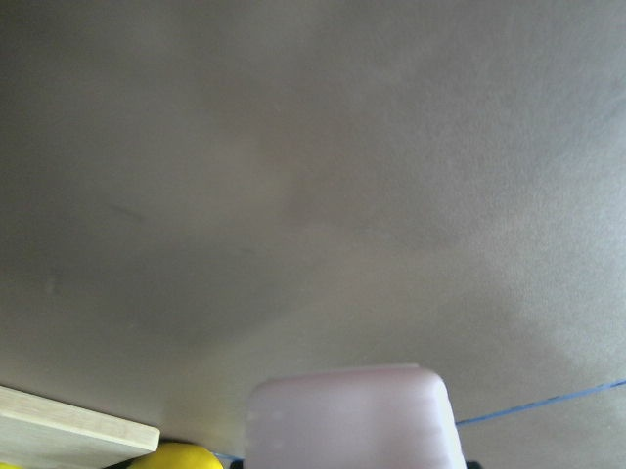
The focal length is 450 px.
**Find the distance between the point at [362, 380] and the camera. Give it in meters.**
That's 0.112 meters.

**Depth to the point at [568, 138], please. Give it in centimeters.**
14.7 centimeters from the camera.

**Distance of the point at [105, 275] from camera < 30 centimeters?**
yes

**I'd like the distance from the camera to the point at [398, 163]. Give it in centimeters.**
Around 15.3 centimeters.

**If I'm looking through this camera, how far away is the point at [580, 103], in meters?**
I'd estimate 0.136 meters.

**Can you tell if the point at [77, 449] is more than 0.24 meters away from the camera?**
yes

